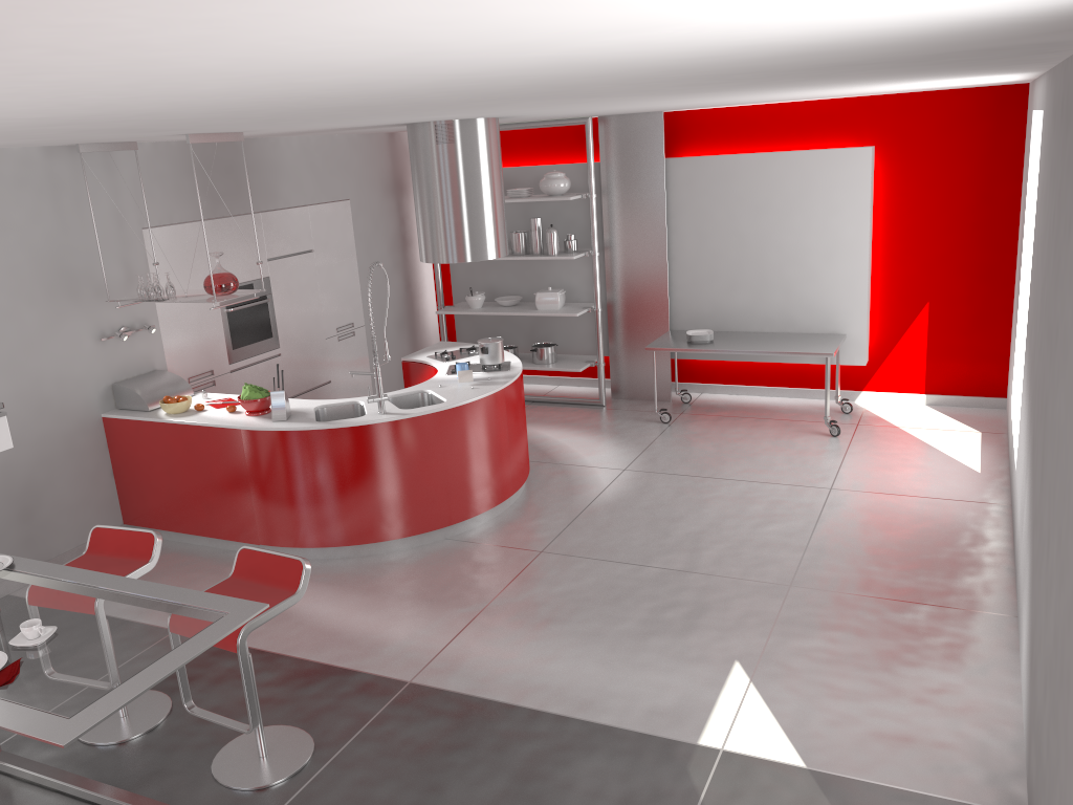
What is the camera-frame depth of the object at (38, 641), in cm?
298.6
